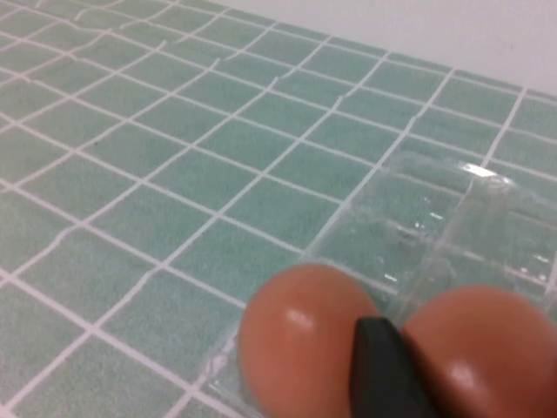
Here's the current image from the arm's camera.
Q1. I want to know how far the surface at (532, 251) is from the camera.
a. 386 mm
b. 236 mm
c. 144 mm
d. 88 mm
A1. b.

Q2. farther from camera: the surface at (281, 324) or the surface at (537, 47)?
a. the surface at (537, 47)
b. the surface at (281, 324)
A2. a.

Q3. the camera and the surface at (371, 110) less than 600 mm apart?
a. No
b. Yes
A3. b.

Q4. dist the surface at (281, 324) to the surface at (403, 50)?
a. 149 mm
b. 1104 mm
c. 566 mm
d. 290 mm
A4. d.

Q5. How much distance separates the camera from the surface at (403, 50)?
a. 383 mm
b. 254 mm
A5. a.

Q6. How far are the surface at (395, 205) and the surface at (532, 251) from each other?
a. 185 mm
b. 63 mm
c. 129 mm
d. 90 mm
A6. b.

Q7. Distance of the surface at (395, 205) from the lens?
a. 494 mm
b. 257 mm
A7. b.

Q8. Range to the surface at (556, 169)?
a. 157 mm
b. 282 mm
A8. b.

